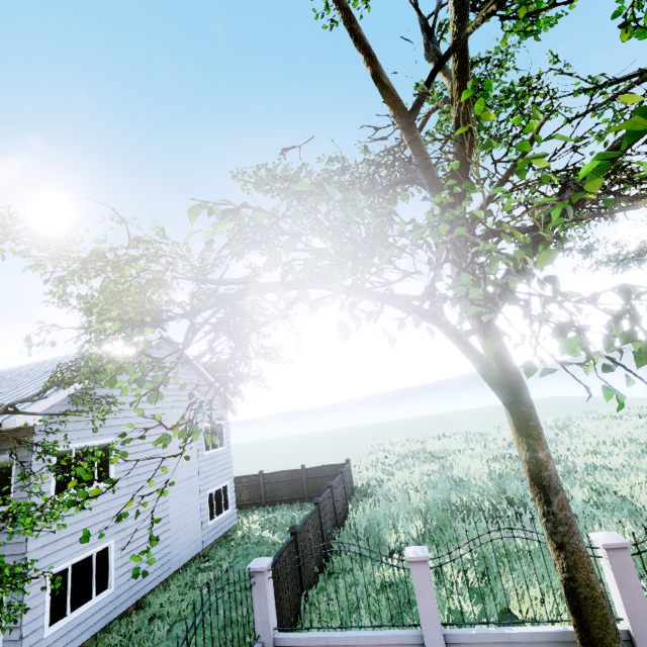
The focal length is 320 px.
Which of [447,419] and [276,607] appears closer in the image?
[276,607]

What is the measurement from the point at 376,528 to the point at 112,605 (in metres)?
8.85

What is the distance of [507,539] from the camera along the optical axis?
33.4ft

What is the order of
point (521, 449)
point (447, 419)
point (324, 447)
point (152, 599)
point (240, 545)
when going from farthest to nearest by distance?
point (447, 419)
point (324, 447)
point (240, 545)
point (152, 599)
point (521, 449)

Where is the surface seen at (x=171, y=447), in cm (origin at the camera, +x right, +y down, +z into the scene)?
(-623, 507, 1324)

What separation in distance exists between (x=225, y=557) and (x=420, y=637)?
974 centimetres

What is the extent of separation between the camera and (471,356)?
5859mm

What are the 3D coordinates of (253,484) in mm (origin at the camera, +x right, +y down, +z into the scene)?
(-4303, 9875, 19812)

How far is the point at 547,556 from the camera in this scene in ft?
29.5

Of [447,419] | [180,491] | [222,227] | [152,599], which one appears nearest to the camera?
[222,227]

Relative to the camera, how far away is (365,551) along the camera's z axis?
37.9 feet

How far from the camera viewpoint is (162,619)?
9492 millimetres

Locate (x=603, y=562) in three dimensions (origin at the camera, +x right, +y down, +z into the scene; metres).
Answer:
(4.89, 4.19, 5.66)

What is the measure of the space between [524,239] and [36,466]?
11679mm

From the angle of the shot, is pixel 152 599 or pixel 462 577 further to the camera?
pixel 152 599

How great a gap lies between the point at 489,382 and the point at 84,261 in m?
8.06

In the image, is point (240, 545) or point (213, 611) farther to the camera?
point (240, 545)

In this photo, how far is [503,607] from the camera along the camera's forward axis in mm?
7844

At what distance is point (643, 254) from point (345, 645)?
15.2 metres

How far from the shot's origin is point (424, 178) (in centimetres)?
643

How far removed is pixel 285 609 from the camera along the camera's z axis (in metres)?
7.72

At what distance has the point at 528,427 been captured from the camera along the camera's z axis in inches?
219

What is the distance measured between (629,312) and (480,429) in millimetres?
38672
